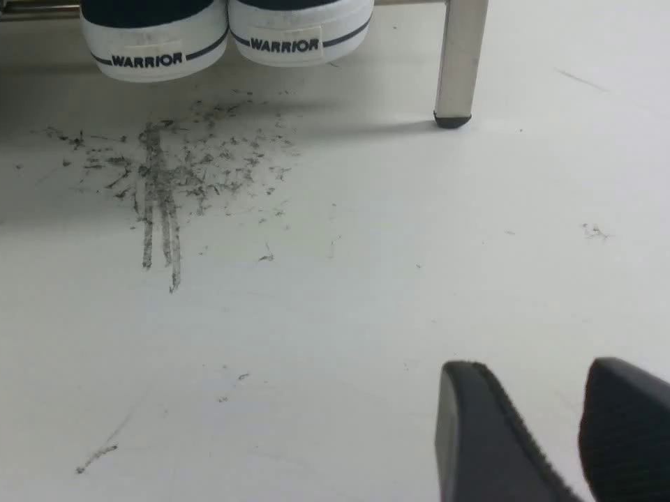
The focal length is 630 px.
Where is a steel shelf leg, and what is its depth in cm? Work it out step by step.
Position in the image: (458, 63)
Edge pixels: (440, 61), (478, 65)
Apparent size = √((478 - 440)² + (65 - 61)²) = 38 px
Real size ≈ 2.1 cm
Distance = focal length × real size / apparent size = 630 × 2.1 / 38 = 34.8 cm
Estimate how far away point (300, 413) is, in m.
0.248
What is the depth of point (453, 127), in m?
0.385
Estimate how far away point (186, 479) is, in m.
0.231
